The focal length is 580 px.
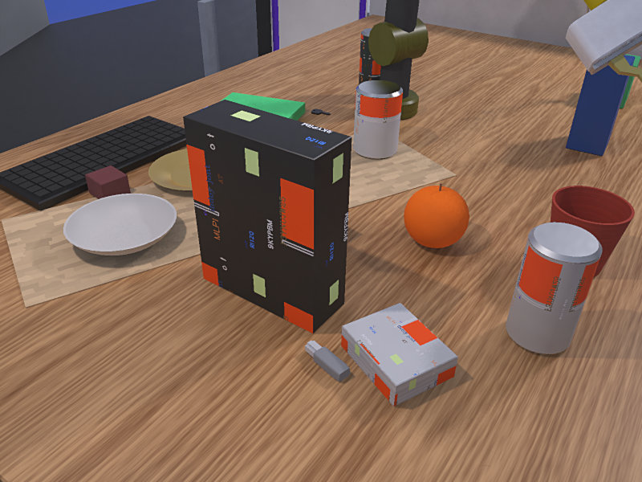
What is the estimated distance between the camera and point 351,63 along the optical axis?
137.8cm

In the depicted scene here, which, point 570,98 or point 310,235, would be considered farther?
point 570,98

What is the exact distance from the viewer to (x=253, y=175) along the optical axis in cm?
55.1

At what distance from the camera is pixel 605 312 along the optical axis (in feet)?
2.12

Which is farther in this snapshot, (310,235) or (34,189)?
(34,189)

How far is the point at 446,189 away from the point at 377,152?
242mm

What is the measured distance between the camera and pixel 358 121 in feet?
3.05

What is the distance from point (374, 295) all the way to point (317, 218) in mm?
166

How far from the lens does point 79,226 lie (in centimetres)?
74.4

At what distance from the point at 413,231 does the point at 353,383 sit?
237 millimetres

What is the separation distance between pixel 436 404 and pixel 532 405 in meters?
0.09

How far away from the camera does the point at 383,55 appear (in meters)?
1.04

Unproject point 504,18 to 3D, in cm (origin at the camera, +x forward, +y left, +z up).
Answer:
(157.6, -49.8, 60.2)

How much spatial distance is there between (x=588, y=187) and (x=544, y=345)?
9.30 inches

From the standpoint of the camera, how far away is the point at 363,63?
1.13 meters

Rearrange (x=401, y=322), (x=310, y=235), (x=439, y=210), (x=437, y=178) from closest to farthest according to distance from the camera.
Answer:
1. (x=310, y=235)
2. (x=401, y=322)
3. (x=439, y=210)
4. (x=437, y=178)

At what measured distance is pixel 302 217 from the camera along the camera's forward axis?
538 mm

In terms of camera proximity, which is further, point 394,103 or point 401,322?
point 394,103

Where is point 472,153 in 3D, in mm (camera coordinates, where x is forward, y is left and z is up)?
(981, -255, 148)

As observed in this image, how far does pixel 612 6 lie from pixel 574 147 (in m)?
0.32

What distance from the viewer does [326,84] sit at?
1255mm

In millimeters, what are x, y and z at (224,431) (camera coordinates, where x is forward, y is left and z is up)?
(507, 84, -167)

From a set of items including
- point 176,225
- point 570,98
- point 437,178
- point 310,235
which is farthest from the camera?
point 570,98
